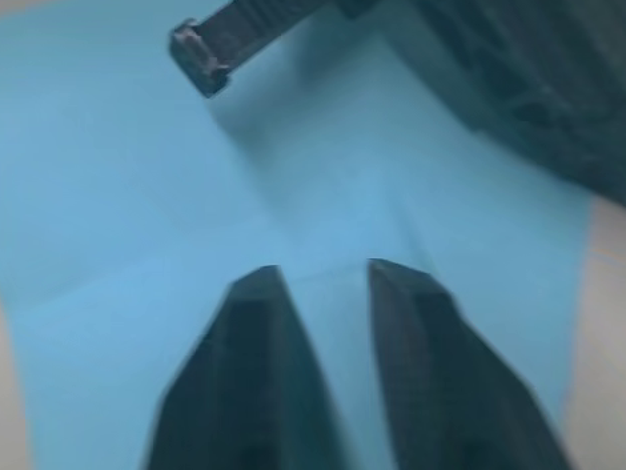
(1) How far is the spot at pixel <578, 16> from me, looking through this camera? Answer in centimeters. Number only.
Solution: 8.5
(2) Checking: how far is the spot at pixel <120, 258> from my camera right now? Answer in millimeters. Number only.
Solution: 105
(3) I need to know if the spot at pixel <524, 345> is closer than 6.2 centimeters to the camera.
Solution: no
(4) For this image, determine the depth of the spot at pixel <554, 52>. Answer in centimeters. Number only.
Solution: 8.9
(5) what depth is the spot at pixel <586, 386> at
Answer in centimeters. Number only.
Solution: 9.8
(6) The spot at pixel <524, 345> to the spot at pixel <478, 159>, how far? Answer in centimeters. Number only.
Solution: 3.9
